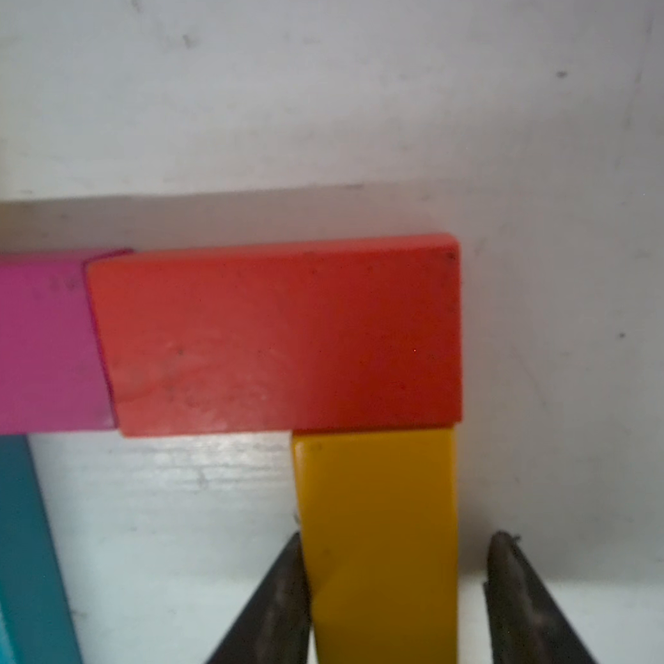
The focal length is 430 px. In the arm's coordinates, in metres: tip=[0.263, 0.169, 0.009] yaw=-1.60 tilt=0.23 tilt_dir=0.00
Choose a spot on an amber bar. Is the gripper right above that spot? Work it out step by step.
Amber bar: at (381, 561)
Going straight down, the gripper lands at: (412, 560)
Gap right in the picture ≈ -0.006 m
Gap up in the picture ≈ 0.010 m
Picture right, in the arm's axes = (cos(yaw), sin(yaw)) = (cos(-1.60), sin(-1.60)) = (-0.029, -1.000)
Picture up, in the arm's axes = (-sin(yaw), cos(yaw)) = (1.000, -0.029)
Move = gap right × picture right + gap up × picture up = -0.006 × (-0.029, -1.000) + 0.010 × (1.000, -0.029) = (0.010, 0.006) m
Target = tip + move = (0.263, 0.169) + (0.010, 0.006) = (0.273, 0.175) m
Distance to move = √(0.010² + 0.006²) = 0.012 m
Lined up (within 0.02 m)? 0.012 < 0.02, so yes
